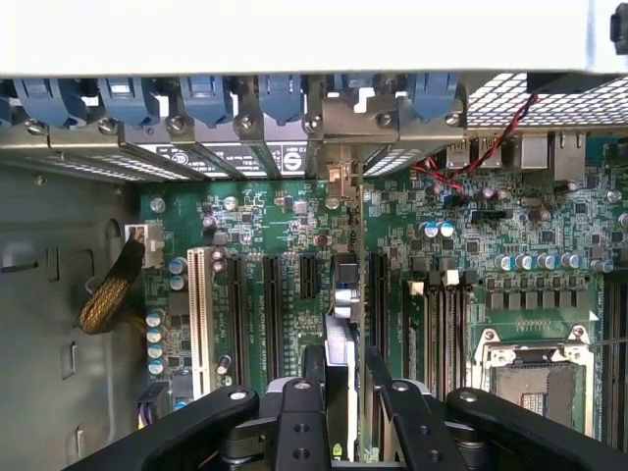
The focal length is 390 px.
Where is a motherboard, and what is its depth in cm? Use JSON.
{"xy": [487, 274], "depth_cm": 23.0}
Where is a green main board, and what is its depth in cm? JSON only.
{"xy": [583, 225], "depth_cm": 23.0}
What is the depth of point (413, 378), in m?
0.228
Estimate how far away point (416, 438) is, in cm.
7.9
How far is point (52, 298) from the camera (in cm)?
15.4
